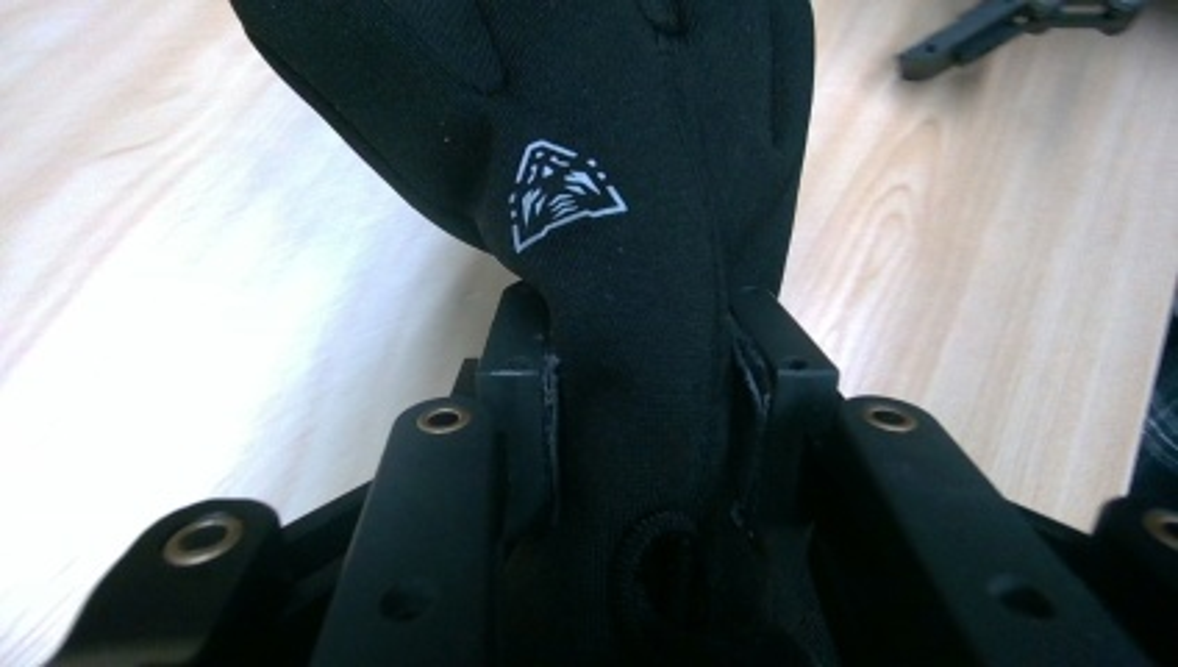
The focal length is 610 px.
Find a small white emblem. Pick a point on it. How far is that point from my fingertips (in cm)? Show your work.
Where the fingertips would meet: at (643, 344), depth ≈ 11.2 cm
Small white emblem: at (562, 198), depth ≈ 9.2 cm
Forward = object depth − fingertip depth = 9.2 − 11.2 = -2.0 cm
Right of the fingertips ≈ -1.4 cm
Down from the fingertips ≈ -2.2 cm
Distance = √(forward² + right² + down²) = √((-2.0)² + (-1.4)² + (-2.2)²) = 3.3 cm
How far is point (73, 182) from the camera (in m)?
0.19
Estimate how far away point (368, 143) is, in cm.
10.9
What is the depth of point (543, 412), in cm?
8.4
